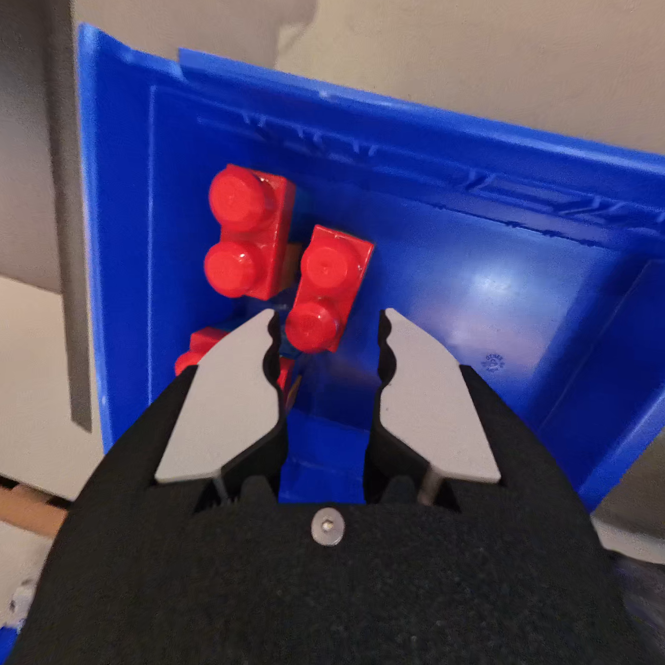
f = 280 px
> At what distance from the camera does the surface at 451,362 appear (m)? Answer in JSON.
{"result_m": 0.093}
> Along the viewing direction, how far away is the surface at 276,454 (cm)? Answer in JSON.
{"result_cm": 7.2}
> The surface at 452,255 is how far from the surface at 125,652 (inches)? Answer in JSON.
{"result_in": 8.2}
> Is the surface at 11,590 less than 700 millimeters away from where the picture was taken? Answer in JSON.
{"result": true}
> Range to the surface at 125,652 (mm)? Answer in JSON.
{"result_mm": 37}
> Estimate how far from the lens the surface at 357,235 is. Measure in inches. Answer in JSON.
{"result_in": 7.6}
